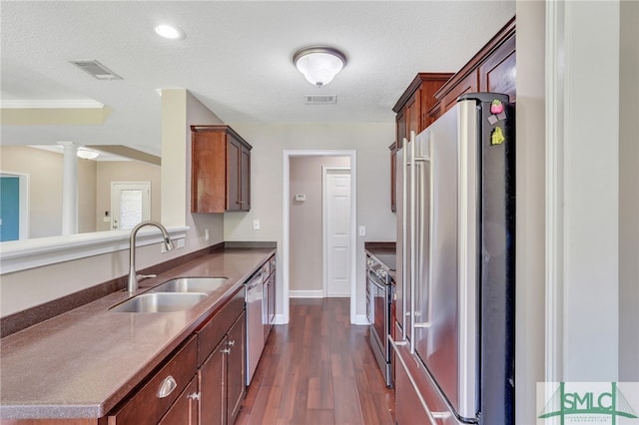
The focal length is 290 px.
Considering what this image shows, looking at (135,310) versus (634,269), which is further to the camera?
(135,310)

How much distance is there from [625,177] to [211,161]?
9.11 ft

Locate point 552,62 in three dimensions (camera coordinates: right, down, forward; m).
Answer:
(0.58, -0.38, 0.73)

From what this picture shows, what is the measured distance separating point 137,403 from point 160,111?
3191mm

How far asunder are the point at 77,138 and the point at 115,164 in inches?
132

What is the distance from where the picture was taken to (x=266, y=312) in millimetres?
2828

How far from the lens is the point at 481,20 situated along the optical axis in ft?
5.46

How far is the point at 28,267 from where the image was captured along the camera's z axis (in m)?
1.21

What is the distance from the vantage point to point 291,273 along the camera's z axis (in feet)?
15.8

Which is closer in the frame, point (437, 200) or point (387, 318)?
point (437, 200)

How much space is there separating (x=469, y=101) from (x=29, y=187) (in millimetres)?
7111

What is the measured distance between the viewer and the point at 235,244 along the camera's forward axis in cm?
366

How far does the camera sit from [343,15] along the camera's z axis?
1.62 meters

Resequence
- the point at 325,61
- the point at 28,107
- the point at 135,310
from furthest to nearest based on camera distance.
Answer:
the point at 28,107
the point at 325,61
the point at 135,310

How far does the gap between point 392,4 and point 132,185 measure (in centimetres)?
704

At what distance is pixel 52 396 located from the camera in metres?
0.74

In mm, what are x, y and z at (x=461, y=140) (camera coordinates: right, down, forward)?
(477, -243, 974)

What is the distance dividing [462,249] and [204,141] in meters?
2.55

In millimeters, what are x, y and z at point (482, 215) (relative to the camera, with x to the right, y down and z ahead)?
(540, 12, 960)

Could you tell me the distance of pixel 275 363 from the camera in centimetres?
264

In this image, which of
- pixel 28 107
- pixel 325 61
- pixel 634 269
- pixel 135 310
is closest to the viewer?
pixel 634 269

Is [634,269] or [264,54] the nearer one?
[634,269]

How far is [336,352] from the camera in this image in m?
2.85
